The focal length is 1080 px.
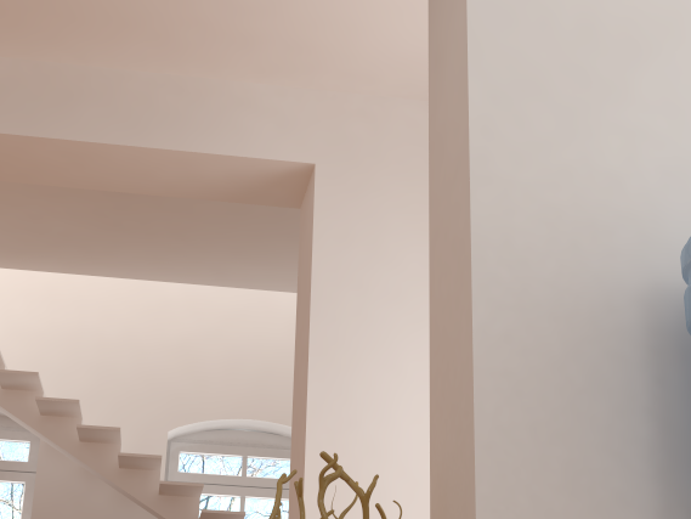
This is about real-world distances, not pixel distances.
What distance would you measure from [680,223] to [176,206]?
14.5 ft

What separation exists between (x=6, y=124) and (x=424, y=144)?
196 centimetres

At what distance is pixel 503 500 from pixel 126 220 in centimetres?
492

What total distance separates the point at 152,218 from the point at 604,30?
4.44 m

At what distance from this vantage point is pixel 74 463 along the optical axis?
324 inches

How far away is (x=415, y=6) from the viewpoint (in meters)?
4.66

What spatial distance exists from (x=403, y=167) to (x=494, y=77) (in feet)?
8.85

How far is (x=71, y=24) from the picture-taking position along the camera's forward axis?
4.79 m

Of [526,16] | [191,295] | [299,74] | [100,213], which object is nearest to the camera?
[526,16]

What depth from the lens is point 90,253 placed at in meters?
7.18

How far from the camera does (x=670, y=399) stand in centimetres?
226

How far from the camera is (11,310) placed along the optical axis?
8596mm

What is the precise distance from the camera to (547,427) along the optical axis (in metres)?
2.19

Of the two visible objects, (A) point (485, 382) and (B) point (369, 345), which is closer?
(A) point (485, 382)

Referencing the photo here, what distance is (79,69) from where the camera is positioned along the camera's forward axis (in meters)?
5.08

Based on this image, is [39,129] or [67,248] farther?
[67,248]

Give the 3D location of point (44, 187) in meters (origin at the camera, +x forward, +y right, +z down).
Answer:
(6.28, -1.77, -0.42)

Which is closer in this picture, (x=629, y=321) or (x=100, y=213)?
(x=629, y=321)

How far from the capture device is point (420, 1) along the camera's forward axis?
4624 mm

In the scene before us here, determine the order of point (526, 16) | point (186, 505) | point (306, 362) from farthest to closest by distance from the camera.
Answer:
point (186, 505) → point (306, 362) → point (526, 16)

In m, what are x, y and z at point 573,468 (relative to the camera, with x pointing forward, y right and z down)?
(2.17, 0.46, 0.42)

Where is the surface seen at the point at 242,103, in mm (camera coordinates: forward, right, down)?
(5158, -493, -738)

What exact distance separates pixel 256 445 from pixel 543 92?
6784mm
